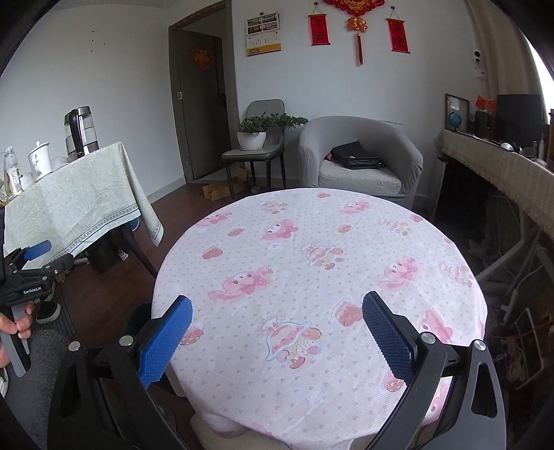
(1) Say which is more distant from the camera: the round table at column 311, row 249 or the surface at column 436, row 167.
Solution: surface at column 436, row 167
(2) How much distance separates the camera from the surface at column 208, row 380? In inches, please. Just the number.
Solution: 5.9
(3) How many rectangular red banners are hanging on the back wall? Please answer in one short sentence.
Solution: There are two rectangular red banners hanging on the back wall.
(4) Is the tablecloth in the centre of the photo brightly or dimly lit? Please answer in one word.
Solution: Brightly
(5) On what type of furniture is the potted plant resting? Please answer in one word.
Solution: Chair
